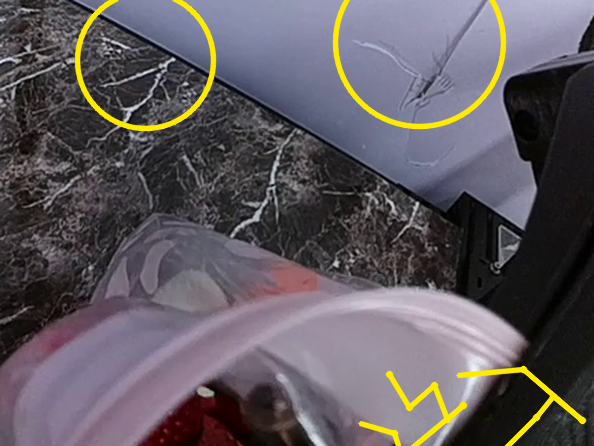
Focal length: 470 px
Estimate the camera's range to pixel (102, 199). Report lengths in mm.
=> 369 millimeters
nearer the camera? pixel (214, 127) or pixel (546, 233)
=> Pixel (546, 233)
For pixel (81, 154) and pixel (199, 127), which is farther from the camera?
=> Pixel (199, 127)
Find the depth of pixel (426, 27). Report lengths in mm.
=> 494 millimeters
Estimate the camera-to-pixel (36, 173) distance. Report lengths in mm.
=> 354 millimeters
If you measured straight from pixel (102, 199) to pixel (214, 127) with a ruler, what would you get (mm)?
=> 161 millimeters
